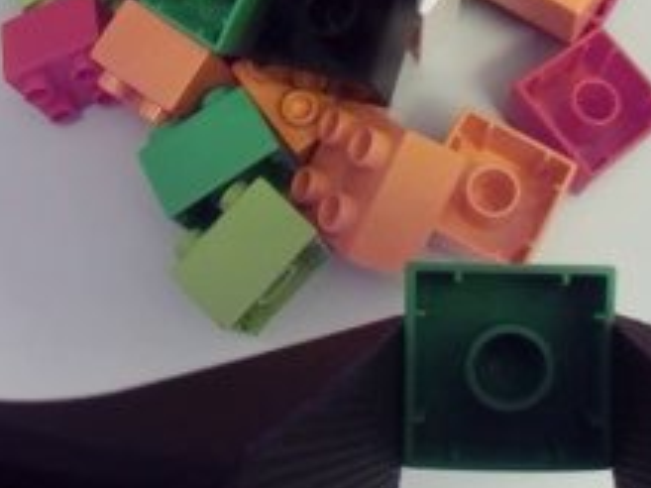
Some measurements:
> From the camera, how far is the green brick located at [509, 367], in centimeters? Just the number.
9.8
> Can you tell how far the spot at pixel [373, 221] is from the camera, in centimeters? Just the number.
14.8
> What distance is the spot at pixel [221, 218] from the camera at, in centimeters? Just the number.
15.5
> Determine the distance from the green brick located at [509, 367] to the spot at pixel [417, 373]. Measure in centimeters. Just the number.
1.4
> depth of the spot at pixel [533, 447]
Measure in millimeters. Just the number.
97
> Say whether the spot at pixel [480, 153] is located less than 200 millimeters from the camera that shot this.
Yes.
